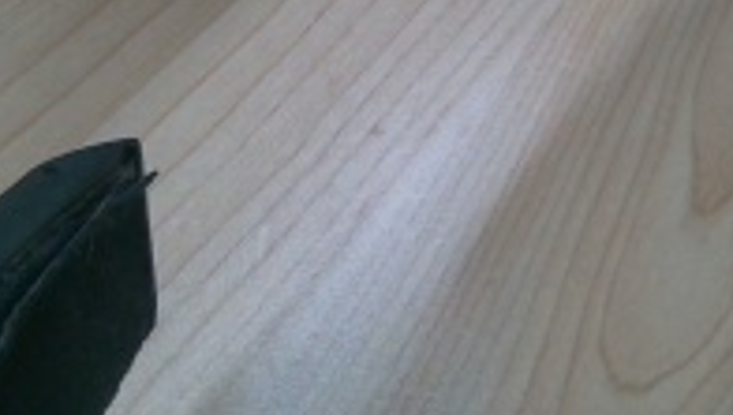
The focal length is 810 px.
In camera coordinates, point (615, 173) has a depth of 16.8 cm.
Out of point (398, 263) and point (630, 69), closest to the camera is point (398, 263).
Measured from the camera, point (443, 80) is 17.5 cm away.
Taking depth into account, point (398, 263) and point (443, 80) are 4.4 cm apart.
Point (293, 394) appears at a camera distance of 14.4 cm.
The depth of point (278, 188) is 16.1 cm.
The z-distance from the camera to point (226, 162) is 16.3 cm.
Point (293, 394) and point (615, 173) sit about 7.9 cm from each other.
